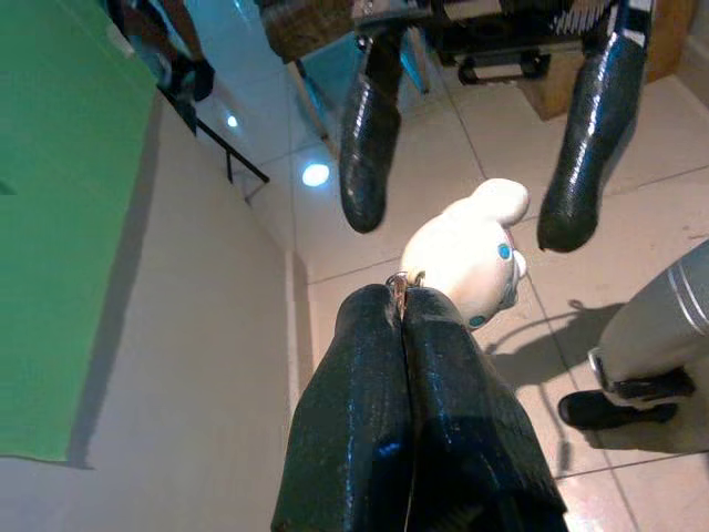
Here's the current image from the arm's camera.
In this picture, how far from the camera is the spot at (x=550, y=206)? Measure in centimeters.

About 12.4 centimeters

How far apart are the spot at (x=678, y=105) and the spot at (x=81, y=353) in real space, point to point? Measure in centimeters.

About 124.6 centimeters

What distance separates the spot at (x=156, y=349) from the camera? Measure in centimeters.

About 56.0 centimeters

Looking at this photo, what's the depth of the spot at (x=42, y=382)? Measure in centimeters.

About 39.4 centimeters

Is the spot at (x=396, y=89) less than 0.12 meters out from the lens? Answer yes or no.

No

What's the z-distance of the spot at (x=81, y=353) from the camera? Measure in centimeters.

About 44.1 centimeters

